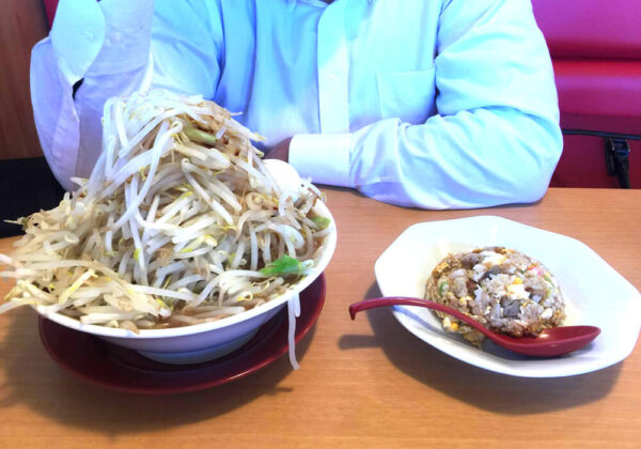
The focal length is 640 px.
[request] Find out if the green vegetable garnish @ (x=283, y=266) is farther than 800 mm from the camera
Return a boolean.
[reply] False
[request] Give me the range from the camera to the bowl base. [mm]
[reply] 434
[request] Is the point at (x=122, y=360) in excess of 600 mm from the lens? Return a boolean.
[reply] False
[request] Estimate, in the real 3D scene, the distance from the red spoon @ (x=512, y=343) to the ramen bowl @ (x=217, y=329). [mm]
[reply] 208
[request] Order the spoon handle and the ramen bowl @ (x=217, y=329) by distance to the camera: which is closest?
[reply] ramen bowl
